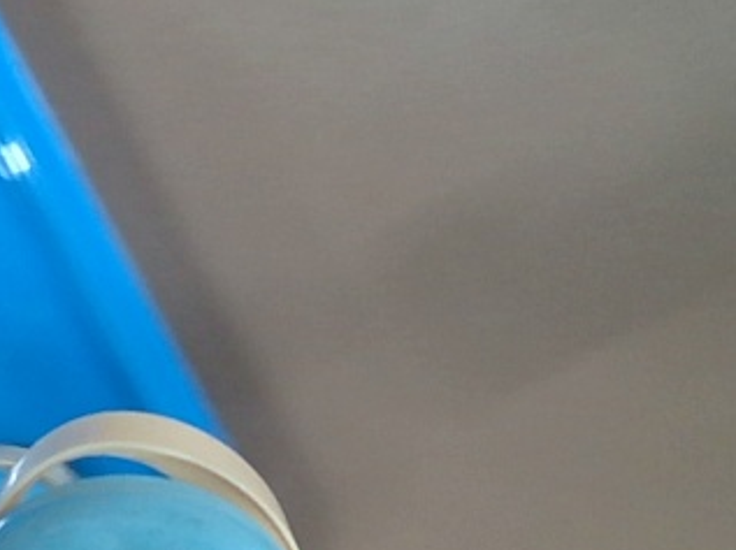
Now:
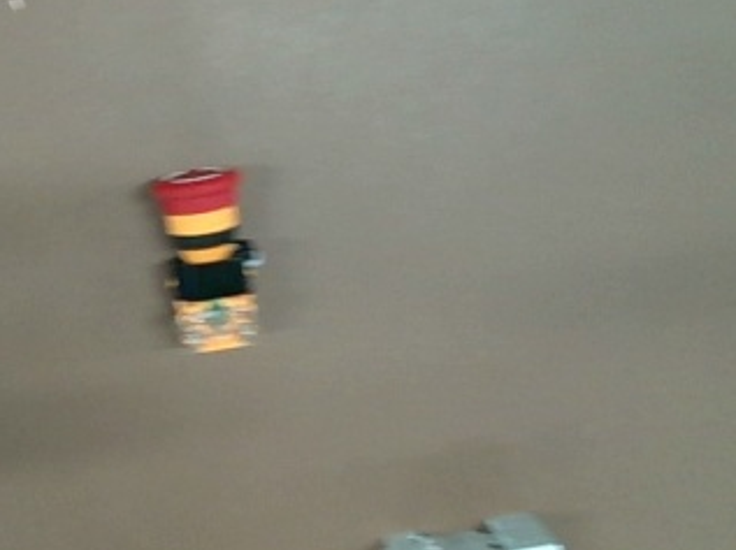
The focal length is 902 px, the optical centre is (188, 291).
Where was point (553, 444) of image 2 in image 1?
out of view
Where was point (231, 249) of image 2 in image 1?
out of view
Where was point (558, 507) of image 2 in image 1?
out of view
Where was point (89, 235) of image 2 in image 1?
out of view
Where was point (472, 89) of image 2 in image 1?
out of view
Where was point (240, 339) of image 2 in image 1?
out of view
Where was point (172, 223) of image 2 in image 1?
out of view
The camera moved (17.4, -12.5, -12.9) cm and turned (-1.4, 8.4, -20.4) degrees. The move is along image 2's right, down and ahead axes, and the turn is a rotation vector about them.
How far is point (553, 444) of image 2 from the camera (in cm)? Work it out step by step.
Same point in image 1: out of view, so can't triangulate
Depth ≈ 43.9 cm
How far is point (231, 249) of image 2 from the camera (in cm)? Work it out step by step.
Same point in image 1: out of view, so can't triangulate
Depth ≈ 38.7 cm
